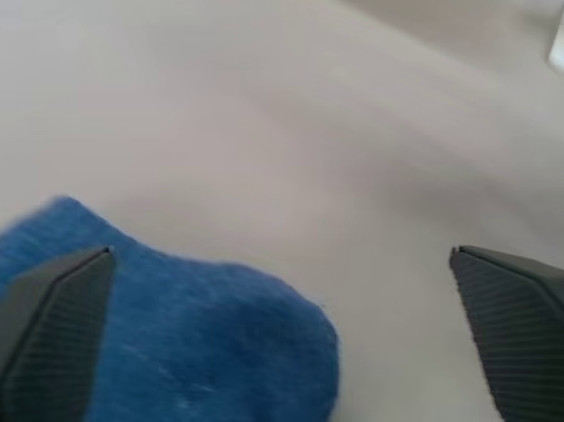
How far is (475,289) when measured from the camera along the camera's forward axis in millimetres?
98

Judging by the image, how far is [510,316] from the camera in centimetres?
8.5

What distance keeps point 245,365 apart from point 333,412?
0.03m

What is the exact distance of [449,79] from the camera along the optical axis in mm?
293

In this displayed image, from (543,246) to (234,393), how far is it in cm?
14.1

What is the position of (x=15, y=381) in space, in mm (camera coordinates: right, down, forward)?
(-33, 21, 57)

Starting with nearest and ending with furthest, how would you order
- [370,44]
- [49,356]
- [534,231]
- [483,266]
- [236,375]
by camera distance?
1. [49,356]
2. [483,266]
3. [236,375]
4. [534,231]
5. [370,44]

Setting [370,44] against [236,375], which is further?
[370,44]

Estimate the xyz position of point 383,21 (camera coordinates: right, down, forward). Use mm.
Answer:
(66, -124, 330)

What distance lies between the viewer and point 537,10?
41.1 centimetres

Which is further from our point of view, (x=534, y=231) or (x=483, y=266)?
(x=534, y=231)

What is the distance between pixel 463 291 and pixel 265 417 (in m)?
0.05

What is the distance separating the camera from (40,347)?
0.209 ft

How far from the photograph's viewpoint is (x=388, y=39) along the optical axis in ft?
1.02

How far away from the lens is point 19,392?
0.06 m

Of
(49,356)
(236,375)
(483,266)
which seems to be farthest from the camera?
(236,375)

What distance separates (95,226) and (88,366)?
6.7 centimetres

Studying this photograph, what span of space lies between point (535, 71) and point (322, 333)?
0.28 meters

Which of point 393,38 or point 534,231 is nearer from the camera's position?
point 534,231

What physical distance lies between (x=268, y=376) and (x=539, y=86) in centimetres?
28.1

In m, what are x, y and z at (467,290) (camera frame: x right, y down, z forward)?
(0.037, 0.016, 0.103)

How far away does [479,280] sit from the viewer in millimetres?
97

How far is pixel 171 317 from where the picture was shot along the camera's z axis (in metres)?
0.12
